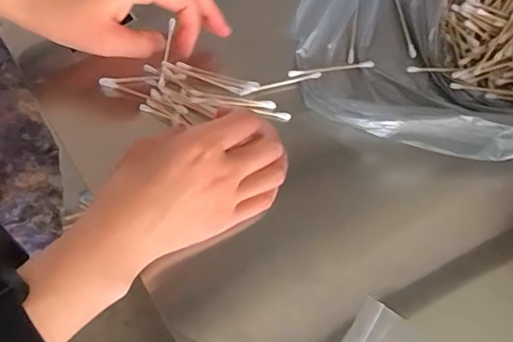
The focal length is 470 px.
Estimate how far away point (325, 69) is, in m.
0.39
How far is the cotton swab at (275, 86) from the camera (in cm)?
38.9
